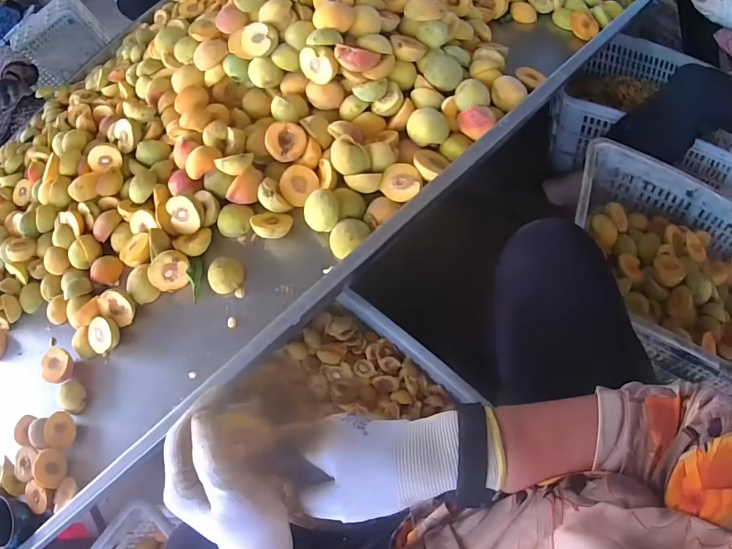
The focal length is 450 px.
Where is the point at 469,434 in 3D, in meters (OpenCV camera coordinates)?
(0.074, 0.104, 0.288)

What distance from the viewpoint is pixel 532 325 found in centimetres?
48.7

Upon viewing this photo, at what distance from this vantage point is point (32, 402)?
0.622 m

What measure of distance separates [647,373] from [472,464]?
307mm

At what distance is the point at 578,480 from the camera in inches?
9.98

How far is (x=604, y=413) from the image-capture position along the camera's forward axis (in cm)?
28.0

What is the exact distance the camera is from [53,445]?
55.0cm

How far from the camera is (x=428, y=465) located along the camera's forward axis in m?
0.285

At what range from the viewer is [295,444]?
12.08 inches

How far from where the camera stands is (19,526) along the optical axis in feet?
1.522

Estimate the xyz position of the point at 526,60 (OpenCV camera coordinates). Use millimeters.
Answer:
(349, -439, 815)

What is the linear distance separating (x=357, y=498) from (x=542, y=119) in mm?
1110

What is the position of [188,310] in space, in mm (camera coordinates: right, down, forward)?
(-264, 52, 639)

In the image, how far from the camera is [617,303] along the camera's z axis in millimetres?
461

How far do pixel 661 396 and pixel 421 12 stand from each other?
2.092ft

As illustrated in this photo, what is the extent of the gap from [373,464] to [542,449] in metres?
0.120
